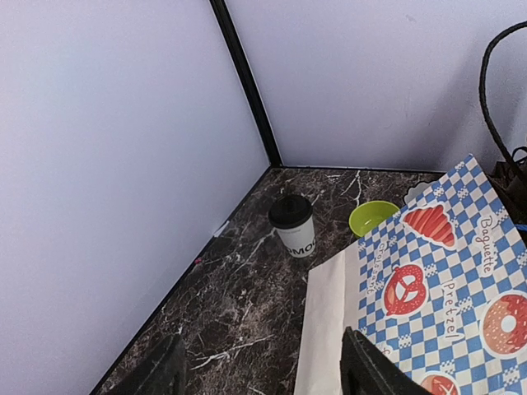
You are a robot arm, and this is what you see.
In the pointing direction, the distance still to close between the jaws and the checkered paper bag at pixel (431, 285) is 0.10m.
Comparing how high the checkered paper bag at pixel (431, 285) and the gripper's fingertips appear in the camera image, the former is higher.
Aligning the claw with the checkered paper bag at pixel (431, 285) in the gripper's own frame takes 0.15m to the right and 0.07m down.
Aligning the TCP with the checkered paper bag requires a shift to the right.
